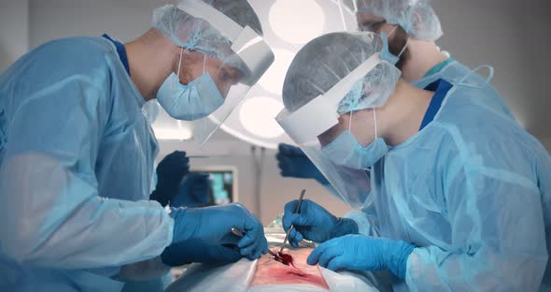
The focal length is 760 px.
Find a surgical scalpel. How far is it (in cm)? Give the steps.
Position in the image: (292, 226)
Edge pixels: (280, 253), (304, 190)
Apparent size = sqrt((304 - 280)^2 + (253 - 190)^2) = 67 px
Actual size ≈ 15.8 cm
Distance from the camera = focal length * actual size / apparent size = 760 * 15.8 / 67 = 179.2 cm
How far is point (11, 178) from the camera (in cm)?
123.3
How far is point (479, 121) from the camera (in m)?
1.459
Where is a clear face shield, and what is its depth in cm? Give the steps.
Position in the image: (321, 129)
Edge pixels: (325, 94), (351, 206)
Apparent size = sqrt((351 - 325)^2 + (206 - 94)^2) = 115 px
Actual size ≈ 24.1 cm
Distance from the camera = focal length * actual size / apparent size = 760 * 24.1 / 115 = 159.3 cm
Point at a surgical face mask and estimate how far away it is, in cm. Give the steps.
Position in the image: (190, 96)
Edge pixels: (157, 95), (223, 98)
Apparent size = sqrt((223 - 157)^2 + (98 - 95)^2) = 66 px
Actual size ≈ 13.6 cm
Distance from the camera = focal length * actual size / apparent size = 760 * 13.6 / 66 = 156.6 cm
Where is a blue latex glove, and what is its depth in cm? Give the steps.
Position in the image: (362, 255)
Edge pixels: (310, 254), (408, 255)
Apparent size = sqrt((408 - 310)^2 + (255 - 254)^2) = 98 px
Actual size ≈ 19.8 cm
Distance from the camera = focal length * actual size / apparent size = 760 * 19.8 / 98 = 153.6 cm
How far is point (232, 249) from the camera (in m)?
1.656
